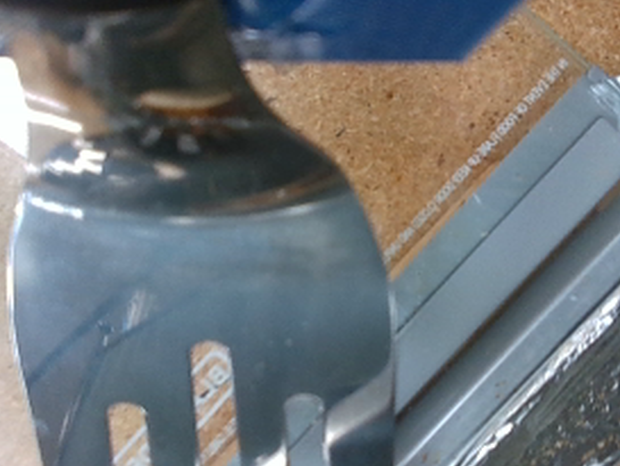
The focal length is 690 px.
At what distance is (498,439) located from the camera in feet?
0.499

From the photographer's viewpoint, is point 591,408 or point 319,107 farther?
point 319,107

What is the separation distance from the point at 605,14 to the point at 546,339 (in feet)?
0.404

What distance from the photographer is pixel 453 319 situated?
165 millimetres

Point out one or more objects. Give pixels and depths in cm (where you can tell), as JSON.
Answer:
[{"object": "metal spatula", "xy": [191, 294]}, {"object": "cork-like tabletop", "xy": [453, 112], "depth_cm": 22.4}]

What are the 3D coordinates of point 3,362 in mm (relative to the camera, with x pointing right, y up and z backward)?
(-102, -43, -238)

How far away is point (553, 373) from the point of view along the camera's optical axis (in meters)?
0.151

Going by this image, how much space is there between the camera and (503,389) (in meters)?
0.156

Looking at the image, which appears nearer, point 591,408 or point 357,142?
point 591,408

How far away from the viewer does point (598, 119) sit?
6.25 inches

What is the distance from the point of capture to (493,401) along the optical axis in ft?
0.514

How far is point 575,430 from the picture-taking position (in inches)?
6.88

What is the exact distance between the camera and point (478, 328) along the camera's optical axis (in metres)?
0.164

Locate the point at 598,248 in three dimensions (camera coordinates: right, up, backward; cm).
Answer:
(6.4, -0.4, -15.3)

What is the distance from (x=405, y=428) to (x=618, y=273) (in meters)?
0.060

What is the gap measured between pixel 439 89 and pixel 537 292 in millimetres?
88

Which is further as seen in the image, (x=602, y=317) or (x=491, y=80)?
(x=491, y=80)

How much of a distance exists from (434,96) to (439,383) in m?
0.099
